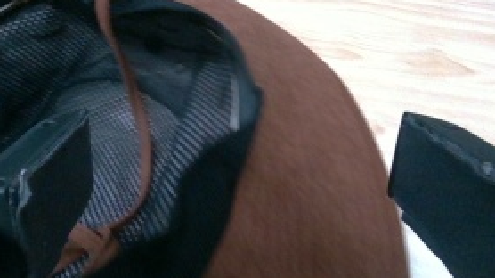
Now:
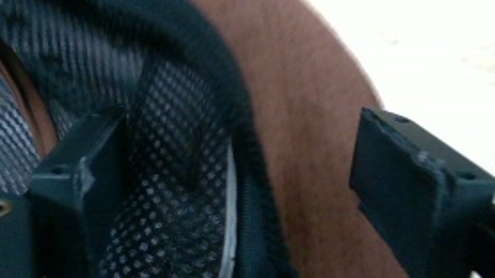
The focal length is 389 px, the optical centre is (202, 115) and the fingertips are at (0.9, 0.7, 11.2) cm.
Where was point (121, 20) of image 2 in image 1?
[179, 47]
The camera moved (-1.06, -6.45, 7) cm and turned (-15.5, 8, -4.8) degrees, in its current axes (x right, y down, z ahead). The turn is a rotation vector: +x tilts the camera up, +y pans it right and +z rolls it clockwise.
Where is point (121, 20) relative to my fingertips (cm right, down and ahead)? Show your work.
In image 1: (179, 47)
Lens distortion: small
With the camera's turn undone = (179, 47) rotated by (15.5, -8, 4.8) degrees = (130, -77)
Disparity in y = -77 - 20 = -97 px
Pixels from centre = -77 - 115 = -192 px
Depth = (focal length * move down - pixels from centre * move ahead) / disparity = (389 * (-6.45) - (-192) * 7) / (-97) = (-2509.05 - (-1344)) / (-97) = -1165.05 / (-97) = 12.0 cm
Right of the camera = (x - centre x) * depth / focal length = (121 - 202) * 12.0 / 389 = -2.5 cm
Down from the camera = (y - centre y) * depth / focal length = (20 - 115) * 12.0 / 389 = -2.9 cm
Offset = (right, down, depth) - fingertips = (-2.5, -2.9, 12.0) - (0.9, 0.7, 11.2) = (-3.4, -3.6, 0.8) cm
Between the fingers? no
